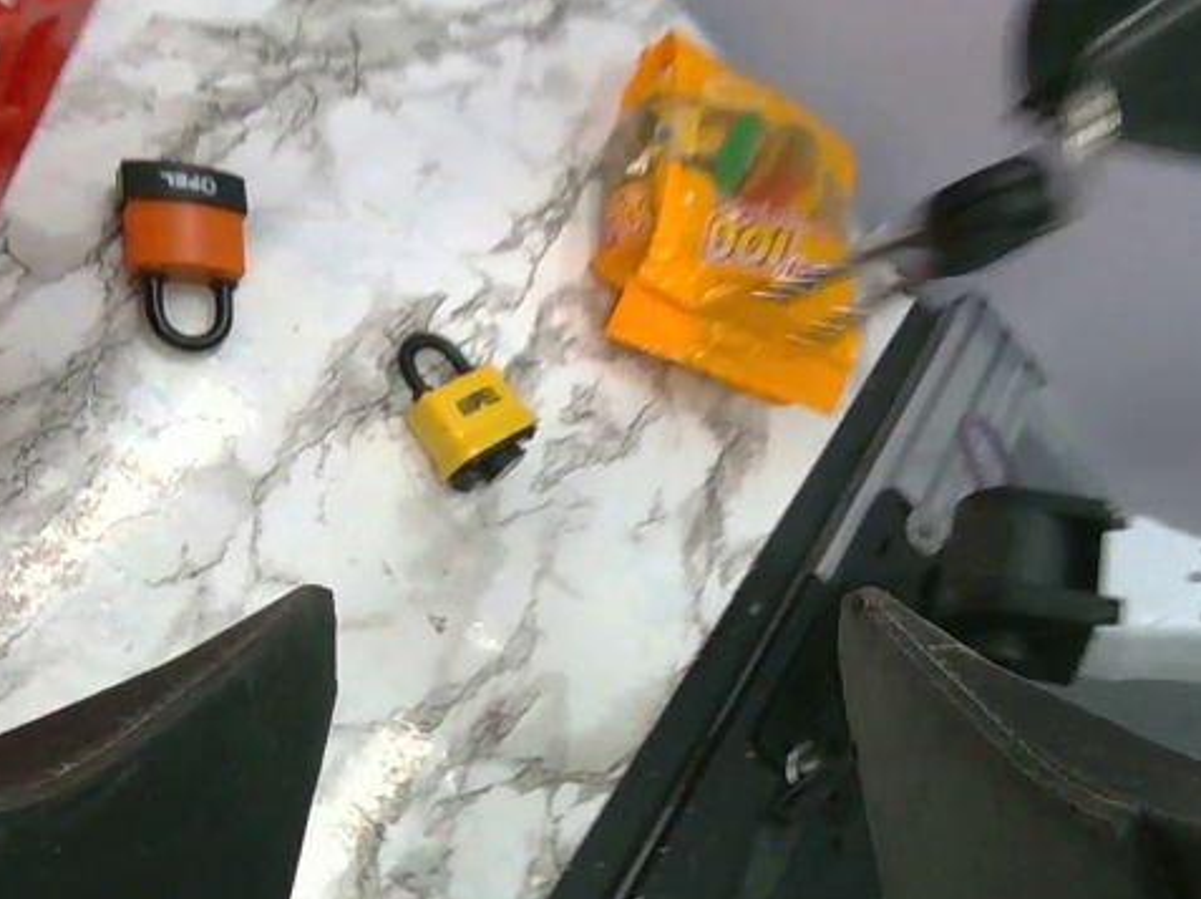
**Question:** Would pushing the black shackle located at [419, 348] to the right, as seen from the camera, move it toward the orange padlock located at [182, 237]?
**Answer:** no

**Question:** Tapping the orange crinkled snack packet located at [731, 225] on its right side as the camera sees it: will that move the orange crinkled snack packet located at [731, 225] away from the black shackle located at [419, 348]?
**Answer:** no

